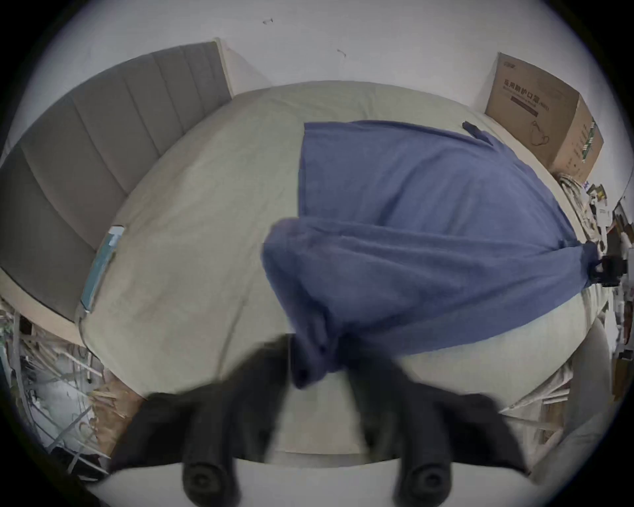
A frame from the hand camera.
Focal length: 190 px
Question: What's the camera depth reading for point (395, 232)? Answer in cm. Digits only.
Answer: 18.5

Question: How far does point (183, 149) lie from the point of view of this shot? Answer in cm. Digits only.
Answer: 34.9

Question: Length of the straight line joining point (378, 256) and point (181, 278)? Answer in cm. Digits only.
Answer: 19.8

Question: Is point (399, 141) nearer to the camera than point (181, 278), or the other way round?
Answer: point (181, 278)

Question: depth of point (378, 256)
Answer in cm. Digits only.
Answer: 17.1

Question: Which of these is closer to the viewer: point (252, 108) or point (282, 280)?
Answer: point (282, 280)

Question: Taking depth into account, what's the distance between point (183, 149) and point (399, 141)? Answer in cm. Digits only.
Answer: 49.5

